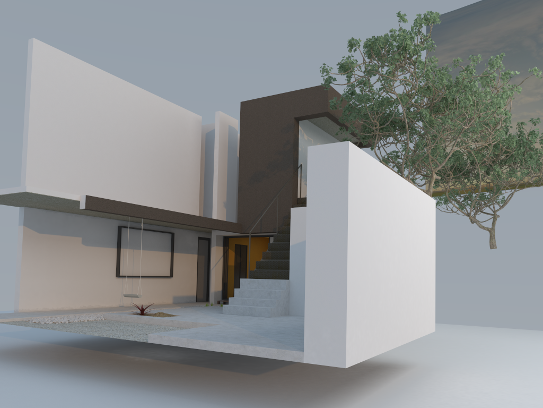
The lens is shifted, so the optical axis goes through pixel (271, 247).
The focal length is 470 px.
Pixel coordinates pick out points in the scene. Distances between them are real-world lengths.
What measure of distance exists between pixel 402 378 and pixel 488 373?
172 centimetres

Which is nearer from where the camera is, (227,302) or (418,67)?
(418,67)

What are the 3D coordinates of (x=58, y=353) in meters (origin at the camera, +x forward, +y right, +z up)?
(8.89, -4.06, -2.00)

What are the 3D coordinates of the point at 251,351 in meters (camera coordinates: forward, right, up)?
(5.40, -0.24, -1.19)

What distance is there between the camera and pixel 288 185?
1240cm

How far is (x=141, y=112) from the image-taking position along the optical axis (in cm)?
1257

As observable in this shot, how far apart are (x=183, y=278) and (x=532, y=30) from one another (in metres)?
18.1

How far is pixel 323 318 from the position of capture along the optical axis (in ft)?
16.3

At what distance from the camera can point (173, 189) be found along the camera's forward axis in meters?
13.6

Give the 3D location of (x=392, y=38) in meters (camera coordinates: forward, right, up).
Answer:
(8.25, 2.13, 3.69)

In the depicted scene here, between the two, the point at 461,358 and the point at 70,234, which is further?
the point at 70,234

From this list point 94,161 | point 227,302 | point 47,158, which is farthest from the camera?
point 227,302

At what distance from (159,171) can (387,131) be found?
6292 millimetres

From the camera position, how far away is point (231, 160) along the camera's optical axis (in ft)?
48.2

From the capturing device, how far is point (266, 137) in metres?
12.8

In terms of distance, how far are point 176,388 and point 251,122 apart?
8707mm

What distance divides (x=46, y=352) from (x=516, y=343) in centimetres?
1080

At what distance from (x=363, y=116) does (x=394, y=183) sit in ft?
14.7

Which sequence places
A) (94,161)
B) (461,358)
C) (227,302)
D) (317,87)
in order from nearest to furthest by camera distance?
(461,358)
(94,161)
(317,87)
(227,302)

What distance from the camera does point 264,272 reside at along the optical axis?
33.8 feet

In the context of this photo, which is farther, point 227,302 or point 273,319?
point 227,302

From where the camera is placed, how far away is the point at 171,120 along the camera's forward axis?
44.4ft

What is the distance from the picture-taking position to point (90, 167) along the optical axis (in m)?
11.2
